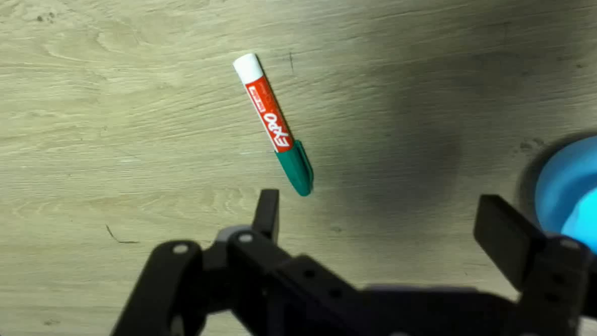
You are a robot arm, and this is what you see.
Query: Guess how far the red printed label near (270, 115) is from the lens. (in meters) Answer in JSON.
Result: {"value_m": 0.305}
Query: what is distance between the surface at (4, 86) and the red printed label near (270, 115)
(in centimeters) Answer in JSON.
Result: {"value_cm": 24.1}
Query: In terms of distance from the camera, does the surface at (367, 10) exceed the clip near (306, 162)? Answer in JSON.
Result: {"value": false}
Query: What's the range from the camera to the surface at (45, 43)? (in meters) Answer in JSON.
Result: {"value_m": 0.305}
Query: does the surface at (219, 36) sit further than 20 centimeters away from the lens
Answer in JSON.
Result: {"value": true}
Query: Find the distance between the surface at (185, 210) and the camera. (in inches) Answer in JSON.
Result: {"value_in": 15.0}
